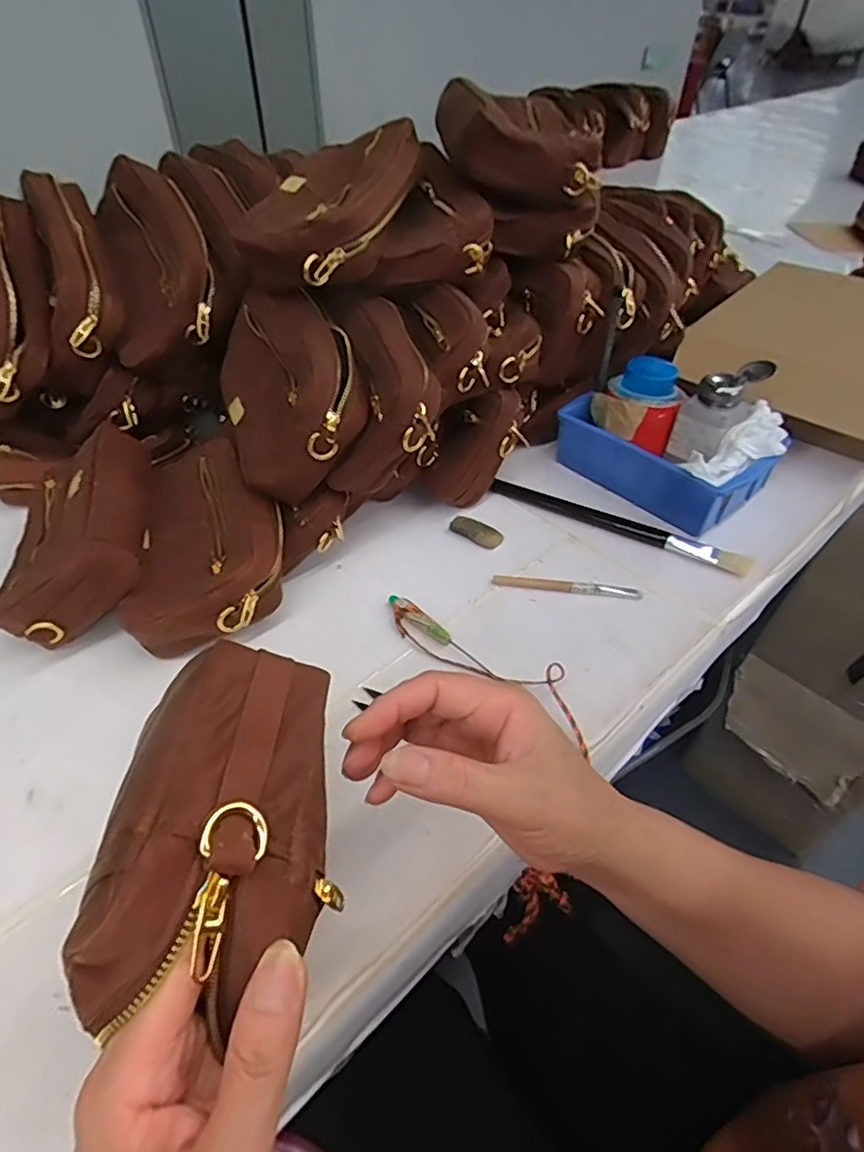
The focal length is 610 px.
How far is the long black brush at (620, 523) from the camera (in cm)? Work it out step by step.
Edges: (493, 483), (750, 570)
Physical size across the view ~ 26.4 cm
Apparent size = sqrt((750 - 493)**2 + (570 - 483)**2) = 271 px
Depth = focal length * physical size / apparent size = 610 * 26.4 / 271 = 59.4 cm
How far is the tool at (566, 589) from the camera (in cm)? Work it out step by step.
Edges: (492, 579), (641, 593)
Physical size across the view ~ 13.1 cm
Apparent size = sqrt((641 - 492)**2 + (593 - 579)**2) = 150 px
Depth = focal length * physical size / apparent size = 610 * 13.1 / 150 = 53.3 cm
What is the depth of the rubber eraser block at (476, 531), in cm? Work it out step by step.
Edges: (452, 520), (500, 544)
Physical size across the view ~ 5.3 cm
Apparent size = sqrt((500 - 452)**2 + (544 - 520)**2) = 54 px
Depth = focal length * physical size / apparent size = 610 * 5.3 / 54 = 59.9 cm
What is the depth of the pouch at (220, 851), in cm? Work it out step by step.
Edges: (241, 644), (103, 1043)
Physical size across the view ~ 15.6 cm
Apparent size = sqrt((241 - 103)**2 + (1043 - 644)**2) = 422 px
Depth = focal length * physical size / apparent size = 610 * 15.6 / 422 = 22.5 cm
